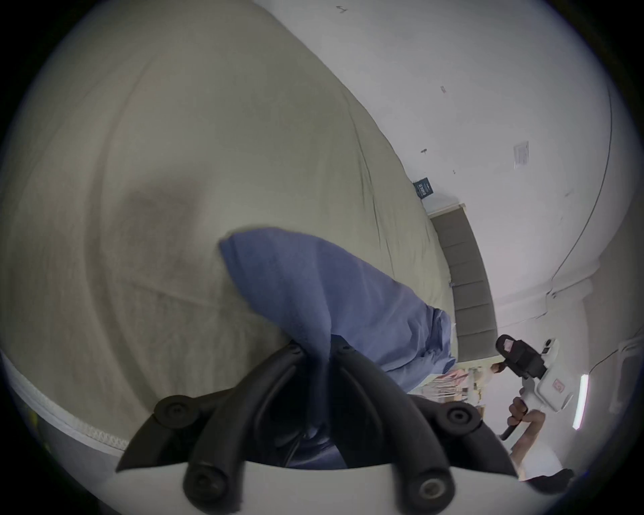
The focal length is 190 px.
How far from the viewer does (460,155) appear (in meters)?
0.936

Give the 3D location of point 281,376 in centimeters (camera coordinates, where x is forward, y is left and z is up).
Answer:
(7.2, 1.8, -5.2)

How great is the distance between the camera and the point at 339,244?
237mm

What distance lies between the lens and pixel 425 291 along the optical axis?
55.1 cm

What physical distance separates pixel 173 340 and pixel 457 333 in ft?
4.105

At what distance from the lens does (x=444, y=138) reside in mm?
872

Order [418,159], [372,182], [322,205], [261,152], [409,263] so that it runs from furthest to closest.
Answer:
[418,159], [409,263], [372,182], [322,205], [261,152]

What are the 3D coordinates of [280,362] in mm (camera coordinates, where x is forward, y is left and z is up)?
(80, 20, -50)

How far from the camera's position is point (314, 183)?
234 millimetres

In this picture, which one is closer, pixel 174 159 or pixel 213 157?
pixel 174 159

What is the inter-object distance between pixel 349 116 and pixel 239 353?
656 mm

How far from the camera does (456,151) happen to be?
0.923m

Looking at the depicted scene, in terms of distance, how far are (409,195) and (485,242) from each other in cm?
158.3

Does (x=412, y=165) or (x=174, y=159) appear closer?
(x=174, y=159)

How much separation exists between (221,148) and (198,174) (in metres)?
0.041

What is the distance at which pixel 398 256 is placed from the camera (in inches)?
16.07

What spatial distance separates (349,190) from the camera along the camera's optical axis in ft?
1.002

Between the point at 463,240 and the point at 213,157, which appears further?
the point at 463,240

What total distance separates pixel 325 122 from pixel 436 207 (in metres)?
1.410

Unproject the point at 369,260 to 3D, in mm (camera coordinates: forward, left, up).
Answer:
(289, -73, -3)

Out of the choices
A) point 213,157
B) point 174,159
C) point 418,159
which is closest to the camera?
point 174,159

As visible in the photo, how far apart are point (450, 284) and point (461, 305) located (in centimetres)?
15.4

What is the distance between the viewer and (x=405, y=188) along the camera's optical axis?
78.2 centimetres
